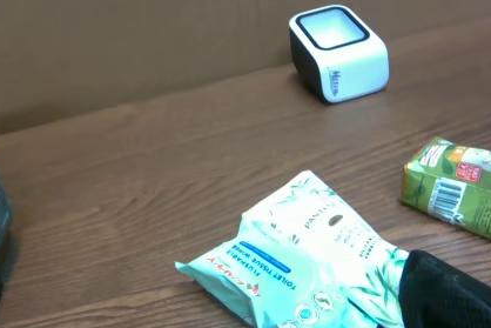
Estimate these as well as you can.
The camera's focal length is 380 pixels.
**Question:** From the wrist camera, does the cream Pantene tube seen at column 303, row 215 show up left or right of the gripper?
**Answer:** right

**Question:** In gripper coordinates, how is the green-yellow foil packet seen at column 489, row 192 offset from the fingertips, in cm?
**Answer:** right: 20.6, down: 7.8, forward: 14.9

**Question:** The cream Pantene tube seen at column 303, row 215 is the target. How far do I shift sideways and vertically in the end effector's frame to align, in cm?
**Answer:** right: 8.4, down: 11.0

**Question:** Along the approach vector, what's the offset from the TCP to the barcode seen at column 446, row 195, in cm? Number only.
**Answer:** 16.4

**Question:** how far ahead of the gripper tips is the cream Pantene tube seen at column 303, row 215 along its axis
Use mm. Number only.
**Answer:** 164

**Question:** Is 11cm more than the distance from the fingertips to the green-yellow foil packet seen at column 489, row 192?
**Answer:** No

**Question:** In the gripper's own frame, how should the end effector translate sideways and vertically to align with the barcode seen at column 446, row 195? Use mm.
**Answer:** right: 189, down: 92

